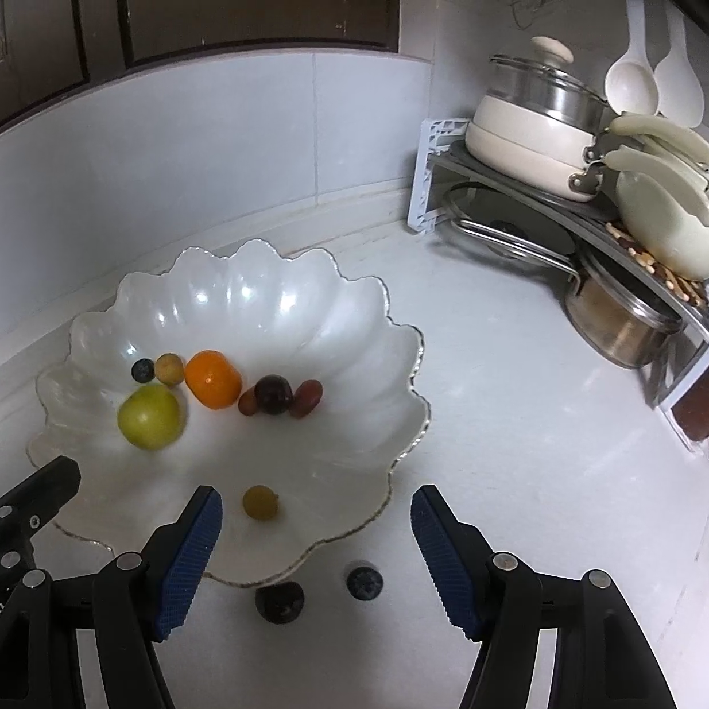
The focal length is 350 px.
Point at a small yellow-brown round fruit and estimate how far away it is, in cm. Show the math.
Position in the image: (260, 503)
Edges: (242, 503), (279, 503)
Apparent size = 279 - 242 = 37 px
True size ≈ 2.4 cm
Depth = focal length · true size / apparent size = 350 · 2.4 / 37 = 22.7 cm
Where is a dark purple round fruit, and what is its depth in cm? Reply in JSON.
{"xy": [272, 394], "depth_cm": 24.7}
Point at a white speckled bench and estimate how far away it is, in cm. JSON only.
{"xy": [512, 437], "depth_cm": 26.1}
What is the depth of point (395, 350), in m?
0.243
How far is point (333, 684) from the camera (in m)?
0.163
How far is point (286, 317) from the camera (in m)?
0.310
